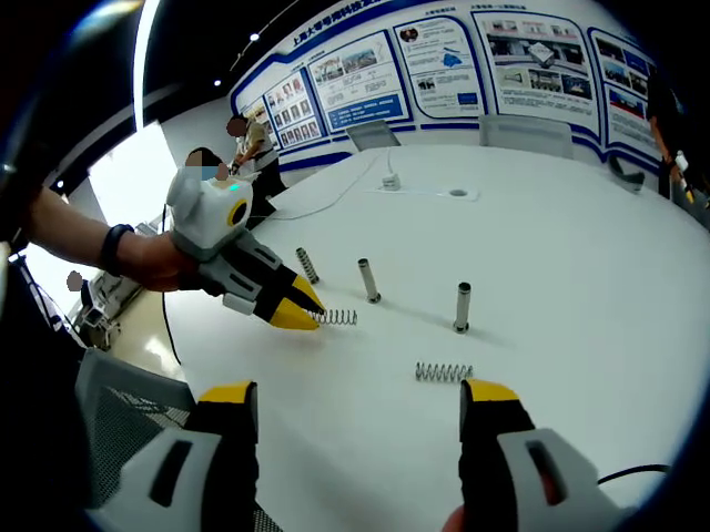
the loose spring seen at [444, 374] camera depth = 18.6cm
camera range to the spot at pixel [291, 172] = 354.0cm
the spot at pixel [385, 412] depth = 17.4cm
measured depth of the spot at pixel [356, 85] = 190.6cm
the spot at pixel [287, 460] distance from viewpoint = 15.1cm
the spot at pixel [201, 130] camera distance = 298.8cm
